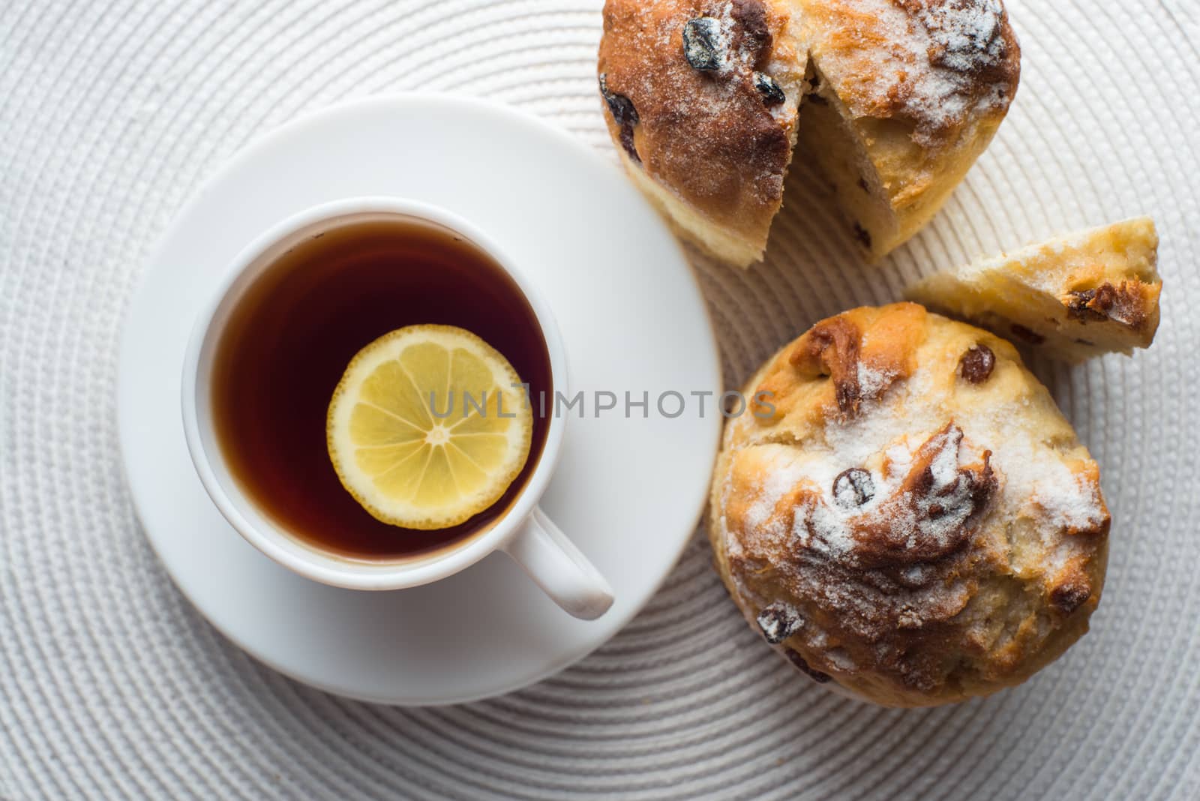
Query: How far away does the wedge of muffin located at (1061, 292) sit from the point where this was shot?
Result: 33.9 cm
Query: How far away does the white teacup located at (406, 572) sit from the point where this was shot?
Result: 31.5 cm
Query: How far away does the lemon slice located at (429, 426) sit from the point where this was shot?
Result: 33.4 cm
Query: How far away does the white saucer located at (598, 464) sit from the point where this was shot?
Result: 34.8 cm
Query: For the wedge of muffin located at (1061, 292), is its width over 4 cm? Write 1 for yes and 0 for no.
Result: 0
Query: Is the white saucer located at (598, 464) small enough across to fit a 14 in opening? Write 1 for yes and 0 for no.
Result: 1
